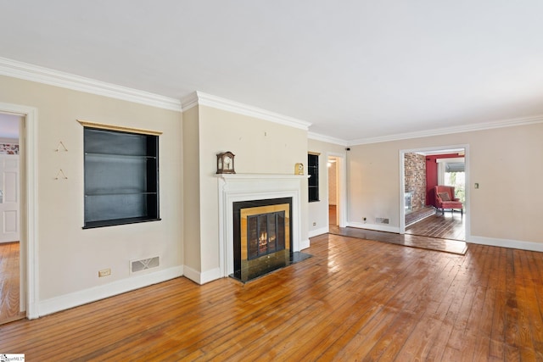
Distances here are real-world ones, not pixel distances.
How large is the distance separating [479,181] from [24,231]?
25.1 feet

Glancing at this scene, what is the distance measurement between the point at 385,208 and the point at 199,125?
214 inches

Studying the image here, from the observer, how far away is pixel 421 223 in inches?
304

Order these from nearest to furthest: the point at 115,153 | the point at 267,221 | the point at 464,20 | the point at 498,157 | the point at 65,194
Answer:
the point at 464,20
the point at 65,194
the point at 115,153
the point at 267,221
the point at 498,157

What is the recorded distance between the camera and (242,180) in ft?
12.4

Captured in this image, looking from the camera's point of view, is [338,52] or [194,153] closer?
[338,52]

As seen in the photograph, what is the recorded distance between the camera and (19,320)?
8.13ft

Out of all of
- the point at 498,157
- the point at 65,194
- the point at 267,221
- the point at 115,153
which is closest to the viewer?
the point at 65,194

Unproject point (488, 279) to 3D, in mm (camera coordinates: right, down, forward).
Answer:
(3039, 1380, 3398)

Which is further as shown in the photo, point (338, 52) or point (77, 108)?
point (77, 108)

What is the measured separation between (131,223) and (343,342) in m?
2.80

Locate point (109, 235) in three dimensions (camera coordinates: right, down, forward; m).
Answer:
(-2.01, 0.67, 3.01)

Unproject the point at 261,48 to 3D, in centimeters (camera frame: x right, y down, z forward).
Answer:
(-9, -120, 219)

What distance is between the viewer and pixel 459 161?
408 inches

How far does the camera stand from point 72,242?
276cm

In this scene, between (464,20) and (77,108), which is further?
(77,108)

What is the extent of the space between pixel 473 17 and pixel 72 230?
168 inches

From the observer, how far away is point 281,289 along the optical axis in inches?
124

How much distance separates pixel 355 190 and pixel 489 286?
13.7 ft

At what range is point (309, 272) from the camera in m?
3.72

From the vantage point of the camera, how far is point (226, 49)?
7.23 feet

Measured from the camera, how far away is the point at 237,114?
3791 millimetres

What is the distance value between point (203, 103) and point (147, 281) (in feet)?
8.39
